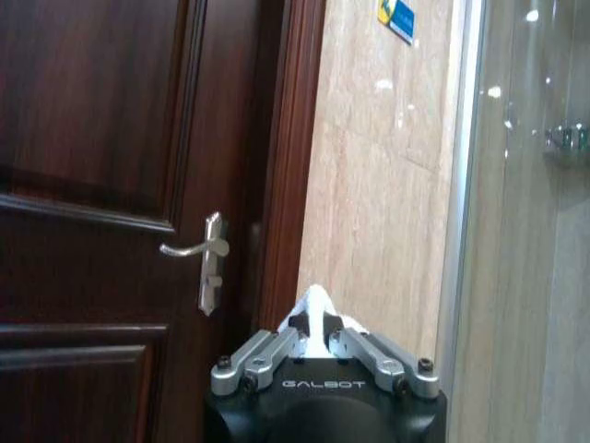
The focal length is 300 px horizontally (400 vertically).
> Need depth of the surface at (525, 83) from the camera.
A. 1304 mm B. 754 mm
B
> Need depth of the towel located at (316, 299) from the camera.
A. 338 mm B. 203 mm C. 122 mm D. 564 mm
B
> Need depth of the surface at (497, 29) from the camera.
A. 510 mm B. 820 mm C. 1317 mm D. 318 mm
B
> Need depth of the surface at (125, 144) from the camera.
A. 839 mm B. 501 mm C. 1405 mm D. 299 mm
B
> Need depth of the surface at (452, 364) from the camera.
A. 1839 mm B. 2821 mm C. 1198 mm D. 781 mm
D
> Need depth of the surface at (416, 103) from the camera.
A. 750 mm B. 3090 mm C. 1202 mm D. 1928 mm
A
